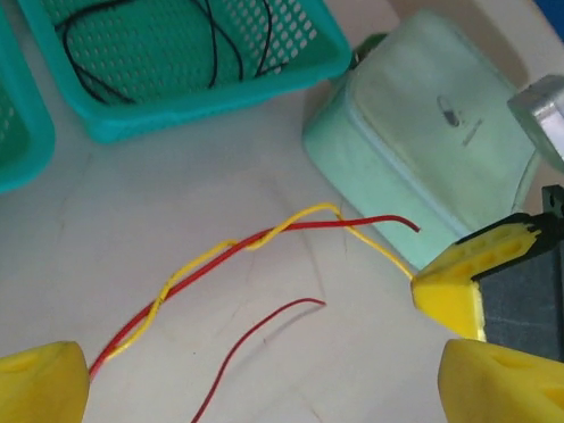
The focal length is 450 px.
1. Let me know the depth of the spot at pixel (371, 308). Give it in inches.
17.7
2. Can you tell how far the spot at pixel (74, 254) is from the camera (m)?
0.332
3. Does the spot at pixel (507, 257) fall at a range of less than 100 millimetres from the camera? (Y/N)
N
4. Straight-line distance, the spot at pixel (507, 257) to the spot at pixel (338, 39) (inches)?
10.7
